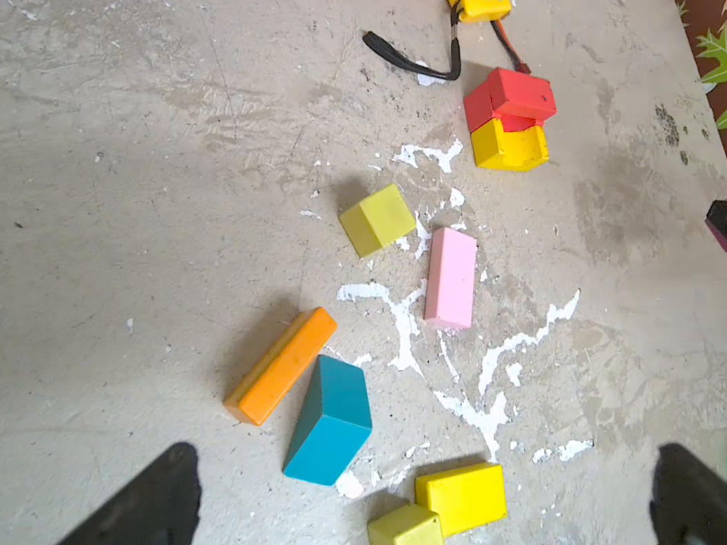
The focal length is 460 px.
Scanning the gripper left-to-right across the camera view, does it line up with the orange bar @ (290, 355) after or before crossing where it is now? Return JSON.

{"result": "before"}

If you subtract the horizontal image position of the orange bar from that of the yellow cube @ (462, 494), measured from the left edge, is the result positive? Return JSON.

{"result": "yes"}

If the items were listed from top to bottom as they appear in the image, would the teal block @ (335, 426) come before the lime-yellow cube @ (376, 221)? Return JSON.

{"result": "no"}

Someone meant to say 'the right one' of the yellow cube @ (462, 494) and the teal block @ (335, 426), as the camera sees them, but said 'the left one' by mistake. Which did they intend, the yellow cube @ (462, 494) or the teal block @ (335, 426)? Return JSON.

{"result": "the yellow cube"}

